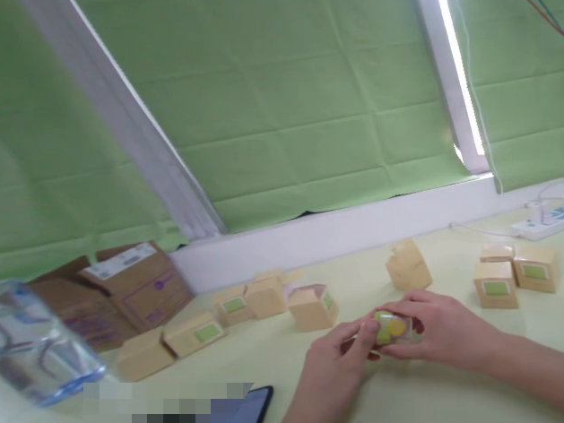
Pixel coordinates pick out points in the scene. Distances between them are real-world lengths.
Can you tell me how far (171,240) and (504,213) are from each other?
88.3cm

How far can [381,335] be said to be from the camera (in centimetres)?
31.4

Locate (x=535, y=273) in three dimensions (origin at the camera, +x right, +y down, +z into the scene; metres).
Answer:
(0.339, 0.120, 0.317)

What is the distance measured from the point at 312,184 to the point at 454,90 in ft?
1.696

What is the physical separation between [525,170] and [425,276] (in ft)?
1.659

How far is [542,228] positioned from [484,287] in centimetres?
29.9

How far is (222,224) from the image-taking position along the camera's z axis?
3.046ft

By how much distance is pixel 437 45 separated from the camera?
2.080 feet

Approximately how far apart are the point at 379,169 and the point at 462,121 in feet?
0.963

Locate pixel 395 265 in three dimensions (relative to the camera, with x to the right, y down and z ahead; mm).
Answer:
(182, 121, 467)

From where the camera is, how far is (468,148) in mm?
691

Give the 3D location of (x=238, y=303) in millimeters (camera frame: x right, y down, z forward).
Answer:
(-67, 222, 621)

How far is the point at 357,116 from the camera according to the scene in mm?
757

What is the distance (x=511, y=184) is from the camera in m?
0.617

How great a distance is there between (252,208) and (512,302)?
72.9 centimetres

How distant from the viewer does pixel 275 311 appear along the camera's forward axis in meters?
0.607

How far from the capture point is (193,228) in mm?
905

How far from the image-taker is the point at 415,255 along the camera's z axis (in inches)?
17.86
